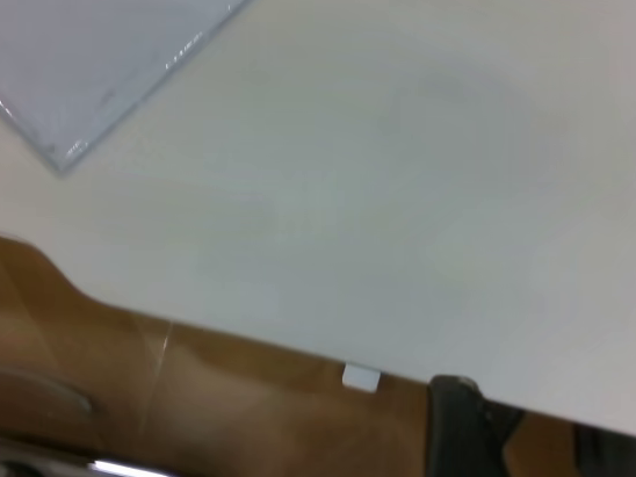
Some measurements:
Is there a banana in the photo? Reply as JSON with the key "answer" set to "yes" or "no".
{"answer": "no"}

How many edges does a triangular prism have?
A triangular prism has nine edges.

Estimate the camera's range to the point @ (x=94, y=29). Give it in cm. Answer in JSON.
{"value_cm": 41.4}

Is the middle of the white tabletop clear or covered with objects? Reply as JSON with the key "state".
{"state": "clear"}

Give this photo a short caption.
Mostly bare white tabletop above a brown floor

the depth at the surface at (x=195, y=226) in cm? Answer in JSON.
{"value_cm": 39.8}

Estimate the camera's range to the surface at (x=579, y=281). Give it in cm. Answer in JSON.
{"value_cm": 41.3}

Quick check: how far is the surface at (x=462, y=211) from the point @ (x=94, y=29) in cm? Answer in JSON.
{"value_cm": 24.0}

